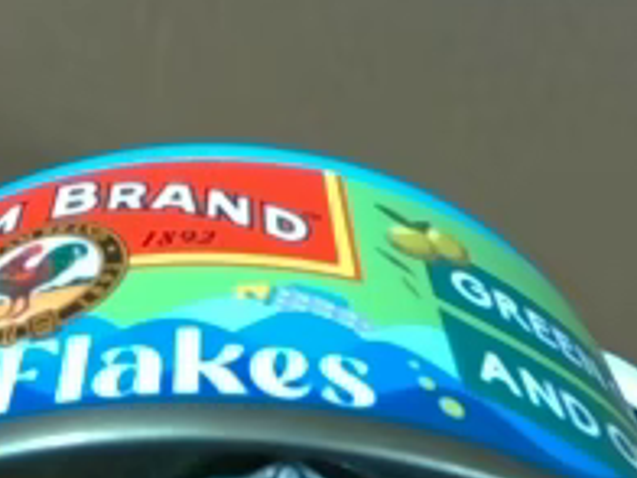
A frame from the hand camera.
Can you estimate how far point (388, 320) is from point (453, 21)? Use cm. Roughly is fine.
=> Approx. 15 centimetres.
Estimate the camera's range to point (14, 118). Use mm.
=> Approx. 261 millimetres.
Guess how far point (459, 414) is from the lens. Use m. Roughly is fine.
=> Approx. 0.07 metres.
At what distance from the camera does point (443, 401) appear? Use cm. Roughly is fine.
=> Approx. 7 centimetres.
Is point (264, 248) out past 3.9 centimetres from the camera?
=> Yes.
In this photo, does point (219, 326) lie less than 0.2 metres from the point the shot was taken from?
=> Yes.
